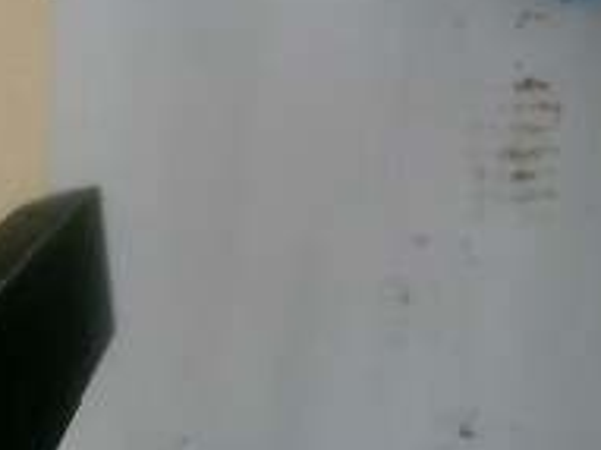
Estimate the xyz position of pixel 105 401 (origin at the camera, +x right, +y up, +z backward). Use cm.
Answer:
(-11.2, -10.1, -39.5)

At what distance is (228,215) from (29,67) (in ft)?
0.52

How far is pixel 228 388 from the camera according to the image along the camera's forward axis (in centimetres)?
38.1

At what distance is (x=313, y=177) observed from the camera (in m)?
0.36

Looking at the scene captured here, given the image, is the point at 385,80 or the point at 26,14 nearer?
the point at 385,80

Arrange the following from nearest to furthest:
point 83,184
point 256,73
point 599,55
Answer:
point 599,55
point 256,73
point 83,184

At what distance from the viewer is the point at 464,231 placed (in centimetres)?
35.2

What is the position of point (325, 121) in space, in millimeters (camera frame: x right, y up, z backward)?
(13, 55, -360)

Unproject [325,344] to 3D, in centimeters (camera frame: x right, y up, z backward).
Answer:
(1.3, -6.4, -36.9)

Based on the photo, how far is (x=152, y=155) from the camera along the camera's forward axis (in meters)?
0.38

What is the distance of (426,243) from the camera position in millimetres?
356

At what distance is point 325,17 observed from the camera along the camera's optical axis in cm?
35.6

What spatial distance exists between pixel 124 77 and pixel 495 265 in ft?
0.74

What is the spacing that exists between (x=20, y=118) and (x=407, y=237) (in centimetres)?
24.6

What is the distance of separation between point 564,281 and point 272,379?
162 mm

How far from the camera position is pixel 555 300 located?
1.135 ft

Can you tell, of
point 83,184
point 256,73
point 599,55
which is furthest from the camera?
point 83,184

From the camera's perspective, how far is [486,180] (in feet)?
1.14

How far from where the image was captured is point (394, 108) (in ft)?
1.16

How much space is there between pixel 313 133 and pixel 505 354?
0.15 m

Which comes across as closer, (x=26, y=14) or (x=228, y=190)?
(x=228, y=190)

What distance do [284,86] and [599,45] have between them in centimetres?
15.9
